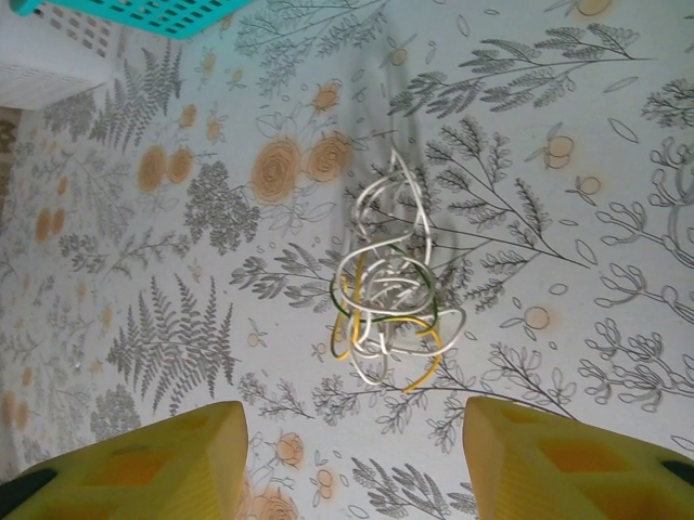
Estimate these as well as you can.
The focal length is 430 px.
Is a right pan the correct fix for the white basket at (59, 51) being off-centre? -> no
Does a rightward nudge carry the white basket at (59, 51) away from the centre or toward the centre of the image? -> toward the centre
